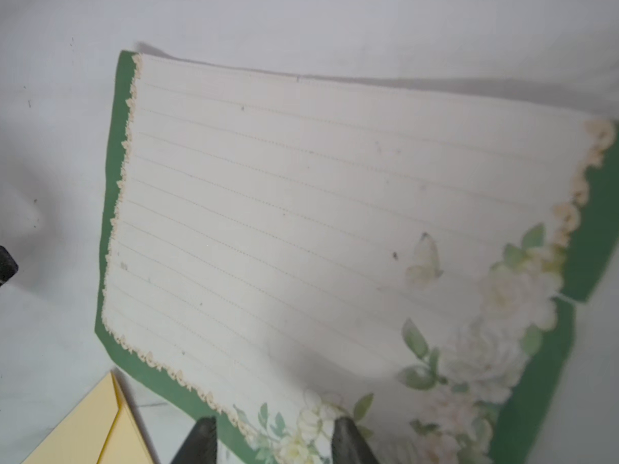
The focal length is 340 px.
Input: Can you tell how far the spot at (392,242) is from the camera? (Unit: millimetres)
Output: 98 millimetres
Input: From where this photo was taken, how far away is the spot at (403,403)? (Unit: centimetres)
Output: 9.7 centimetres
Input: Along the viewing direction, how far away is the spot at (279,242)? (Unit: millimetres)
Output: 113 millimetres
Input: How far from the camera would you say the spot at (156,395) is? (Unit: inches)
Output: 5.6 inches
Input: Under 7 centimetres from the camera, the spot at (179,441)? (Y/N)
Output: N
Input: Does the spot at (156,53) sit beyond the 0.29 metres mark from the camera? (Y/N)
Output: N
